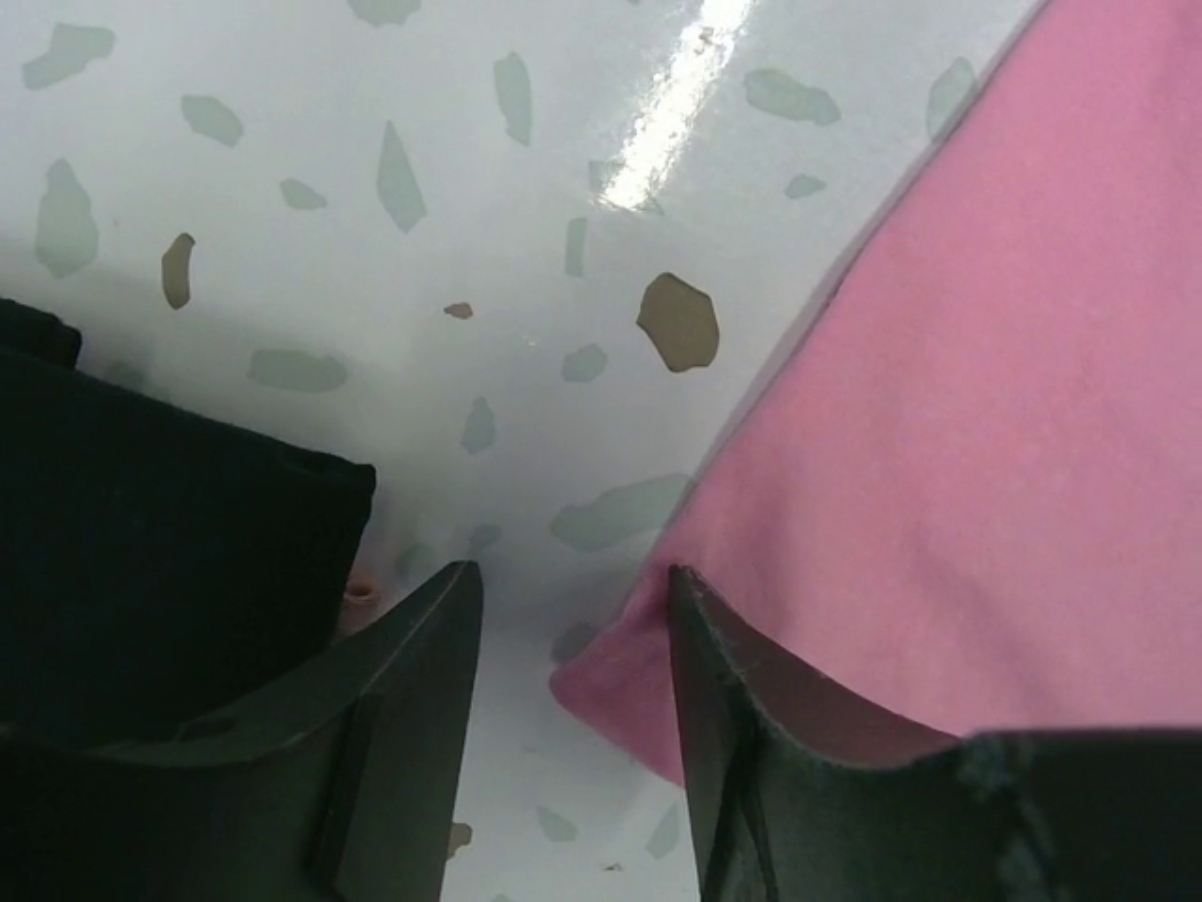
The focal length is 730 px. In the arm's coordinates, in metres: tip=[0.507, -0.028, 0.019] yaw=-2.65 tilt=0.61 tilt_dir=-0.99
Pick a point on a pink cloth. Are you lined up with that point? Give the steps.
Pink cloth: at (953, 508)
Going straight down, the gripper lands at: (574, 570)
Gap right in the picture ≈ 0.077 m
Gap up in the picture ≈ 0.014 m
Picture right, in the arm's axes = (cos(yaw), sin(yaw)) = (cos(-2.65), sin(-2.65)) = (-0.882, -0.472)
Picture up, in the arm's axes = (-sin(yaw), cos(yaw)) = (0.472, -0.882)
Move = gap right · picture right + gap up · picture up = 0.077 · (-0.882, -0.472) + 0.014 · (0.472, -0.882) = (-0.061, -0.049) m
New position = tip + move = (0.507, -0.028) + (-0.061, -0.049) = (0.446, -0.077) m
Distance to move = √((-0.061)² + (-0.049)²) = 0.078 m
Lined up (within 0.02 m)? 0.078 ≥ 0.02, so no
